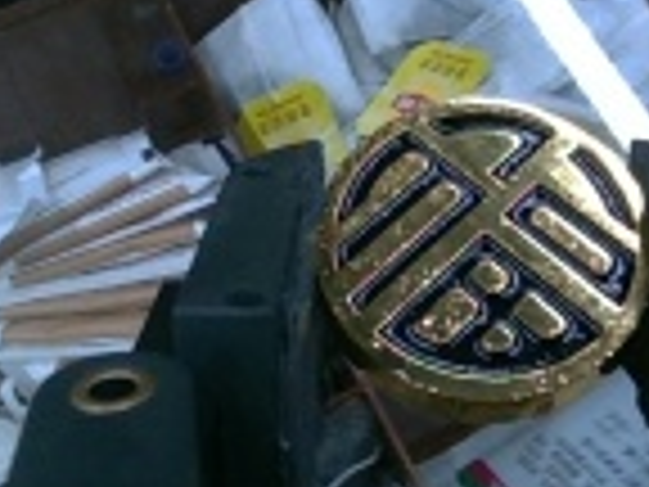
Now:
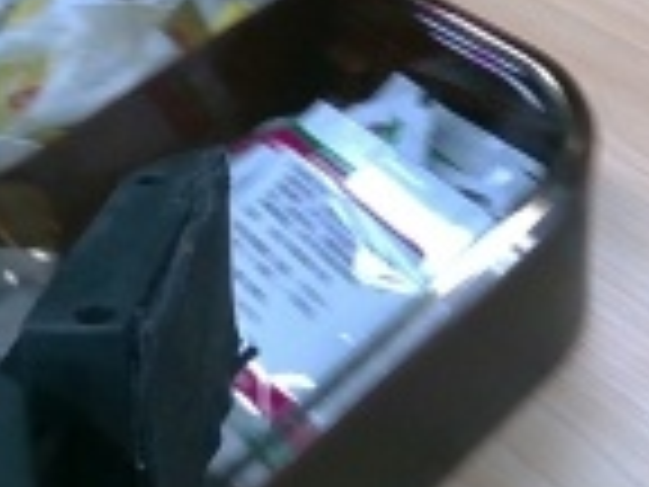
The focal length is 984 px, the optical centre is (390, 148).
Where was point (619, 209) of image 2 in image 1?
out of view
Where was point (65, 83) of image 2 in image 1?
hidden
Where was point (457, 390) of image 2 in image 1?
out of view
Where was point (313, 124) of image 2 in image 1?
out of view
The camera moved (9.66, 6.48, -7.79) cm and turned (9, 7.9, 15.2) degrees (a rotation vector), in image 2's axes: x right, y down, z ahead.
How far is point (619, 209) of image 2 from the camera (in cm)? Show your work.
Same point in image 1: out of view, so can't triangulate
Depth ≈ 29.5 cm
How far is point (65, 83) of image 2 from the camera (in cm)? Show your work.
Same point in image 1: hidden, so can't triangulate
Depth ≈ 29.4 cm
